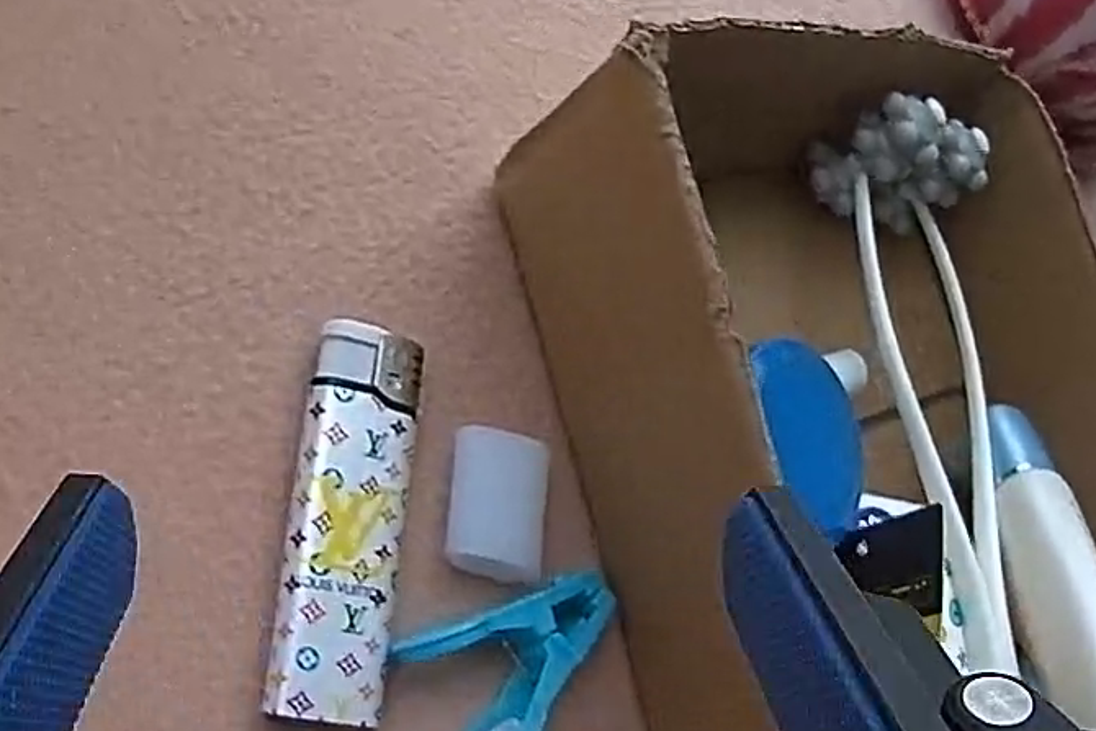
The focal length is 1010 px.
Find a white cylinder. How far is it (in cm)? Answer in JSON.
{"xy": [493, 519], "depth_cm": 20.0}
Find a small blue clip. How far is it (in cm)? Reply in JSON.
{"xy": [556, 622], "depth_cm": 20.0}
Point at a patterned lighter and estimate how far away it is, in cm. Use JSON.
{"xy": [347, 511], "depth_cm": 18.7}
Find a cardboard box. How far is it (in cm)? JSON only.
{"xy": [666, 231], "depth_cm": 18.4}
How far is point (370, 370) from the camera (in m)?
0.202
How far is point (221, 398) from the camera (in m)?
0.197
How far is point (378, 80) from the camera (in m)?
0.246
